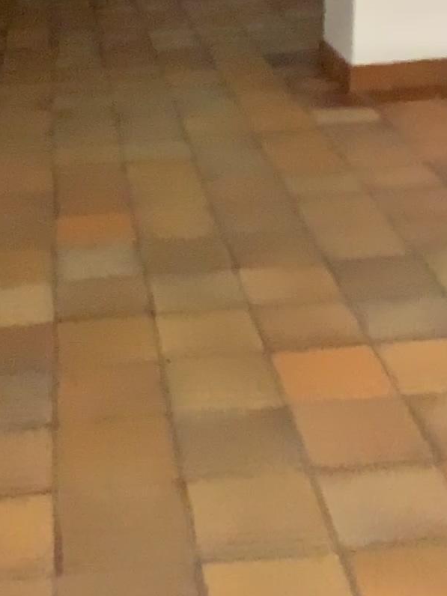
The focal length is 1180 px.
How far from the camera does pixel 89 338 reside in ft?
9.62

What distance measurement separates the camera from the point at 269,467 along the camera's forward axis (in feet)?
7.92

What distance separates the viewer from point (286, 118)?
457 cm

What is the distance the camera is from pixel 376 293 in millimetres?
3129

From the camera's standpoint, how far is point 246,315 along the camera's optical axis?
3.03 metres

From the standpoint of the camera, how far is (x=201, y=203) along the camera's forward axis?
376cm

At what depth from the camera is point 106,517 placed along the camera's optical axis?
226cm

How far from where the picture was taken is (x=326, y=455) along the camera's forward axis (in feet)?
8.03

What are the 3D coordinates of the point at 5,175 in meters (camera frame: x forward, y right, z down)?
(4.02, -0.75, -0.42)

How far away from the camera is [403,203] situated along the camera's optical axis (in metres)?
3.71
